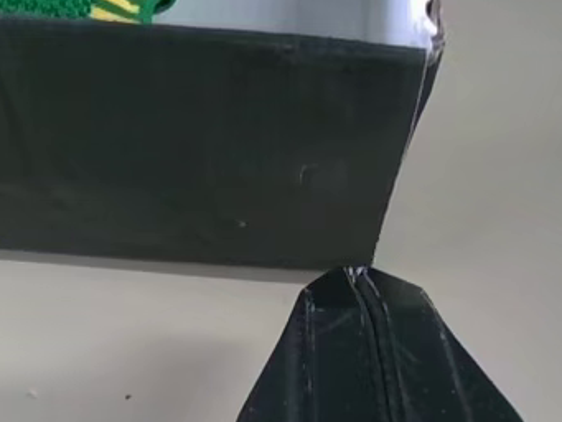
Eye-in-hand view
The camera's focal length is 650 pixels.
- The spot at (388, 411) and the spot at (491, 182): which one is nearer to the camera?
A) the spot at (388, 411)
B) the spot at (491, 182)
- A
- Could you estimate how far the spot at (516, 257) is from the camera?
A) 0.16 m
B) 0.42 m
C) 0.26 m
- A
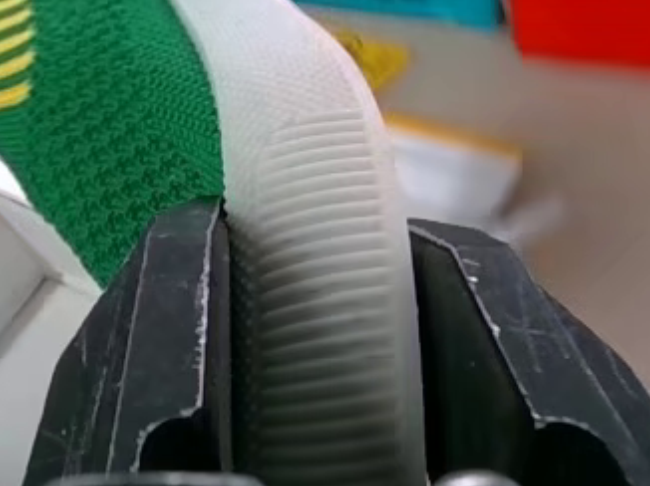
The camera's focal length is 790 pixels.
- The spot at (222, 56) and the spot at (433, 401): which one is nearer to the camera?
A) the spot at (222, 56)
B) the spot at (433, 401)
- B
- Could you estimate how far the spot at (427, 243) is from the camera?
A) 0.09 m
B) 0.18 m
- A
